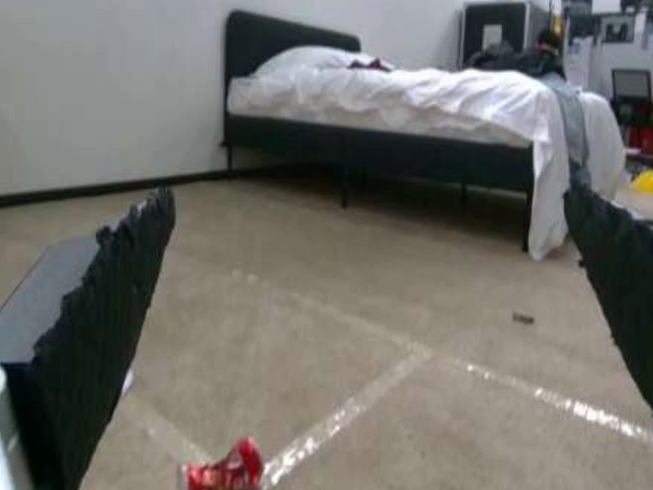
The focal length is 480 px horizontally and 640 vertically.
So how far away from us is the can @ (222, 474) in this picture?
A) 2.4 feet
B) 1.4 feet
A) 2.4 feet
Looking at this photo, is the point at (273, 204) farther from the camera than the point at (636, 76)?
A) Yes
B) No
B) No
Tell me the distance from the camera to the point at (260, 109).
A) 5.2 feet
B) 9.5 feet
B) 9.5 feet
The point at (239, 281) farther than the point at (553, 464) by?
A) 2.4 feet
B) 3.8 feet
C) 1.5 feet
A) 2.4 feet
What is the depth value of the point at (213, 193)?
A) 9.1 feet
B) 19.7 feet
A) 9.1 feet
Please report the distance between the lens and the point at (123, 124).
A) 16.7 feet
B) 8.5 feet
B) 8.5 feet
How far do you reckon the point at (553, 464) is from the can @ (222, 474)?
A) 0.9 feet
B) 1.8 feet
B) 1.8 feet
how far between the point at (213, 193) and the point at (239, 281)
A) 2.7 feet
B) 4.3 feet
B) 4.3 feet
